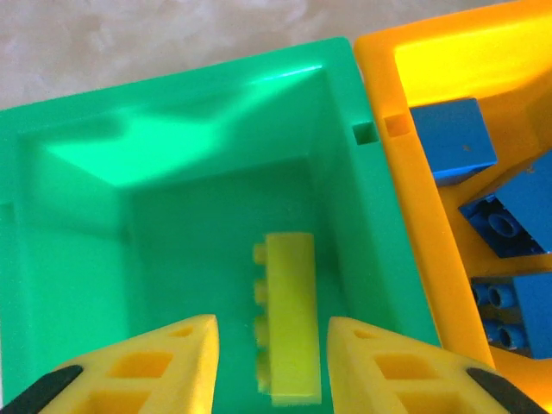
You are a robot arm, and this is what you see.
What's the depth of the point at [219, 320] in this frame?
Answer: roughly 0.167 m
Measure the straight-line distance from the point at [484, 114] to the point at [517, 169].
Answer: roughly 0.037 m
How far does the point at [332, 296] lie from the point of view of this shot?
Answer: roughly 0.165 m
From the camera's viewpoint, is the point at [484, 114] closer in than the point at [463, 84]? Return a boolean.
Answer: false
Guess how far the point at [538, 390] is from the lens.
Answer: roughly 0.154 m
